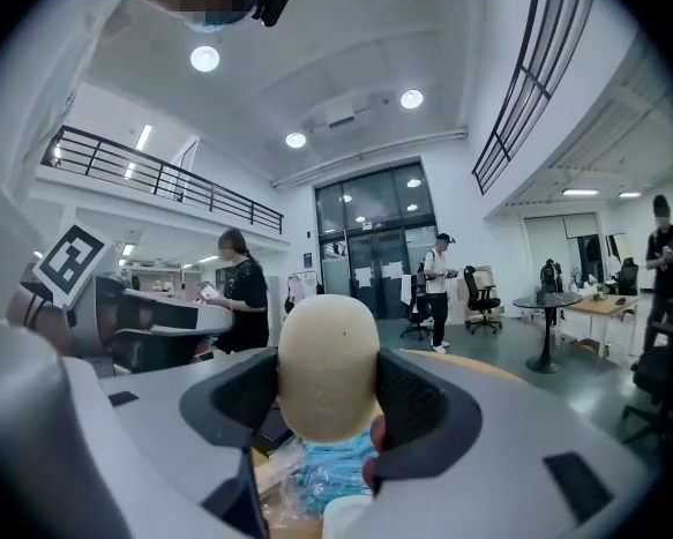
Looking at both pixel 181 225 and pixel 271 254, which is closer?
pixel 181 225

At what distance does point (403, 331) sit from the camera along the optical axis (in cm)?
302.5

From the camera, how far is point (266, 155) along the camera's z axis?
13.504 ft

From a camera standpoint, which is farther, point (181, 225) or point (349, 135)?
point (349, 135)

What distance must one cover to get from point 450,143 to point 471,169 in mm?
935

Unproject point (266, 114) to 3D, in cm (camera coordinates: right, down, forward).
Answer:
(-158.3, -351.5, 297.3)

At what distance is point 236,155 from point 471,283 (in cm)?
614.8

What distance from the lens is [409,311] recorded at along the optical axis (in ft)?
9.158

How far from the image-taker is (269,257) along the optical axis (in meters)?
5.477

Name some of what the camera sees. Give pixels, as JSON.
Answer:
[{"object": "blue package", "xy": [330, 477]}]

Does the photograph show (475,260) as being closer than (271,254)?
Yes

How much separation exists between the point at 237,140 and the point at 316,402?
5326 mm

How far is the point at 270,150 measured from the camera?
399.4 centimetres

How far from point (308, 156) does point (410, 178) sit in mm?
2934

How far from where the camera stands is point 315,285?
14.750ft

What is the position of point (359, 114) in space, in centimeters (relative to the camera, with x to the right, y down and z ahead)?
(57.1, -364.7, 326.7)

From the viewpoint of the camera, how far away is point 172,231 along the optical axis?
246.9cm

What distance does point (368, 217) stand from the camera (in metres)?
4.722
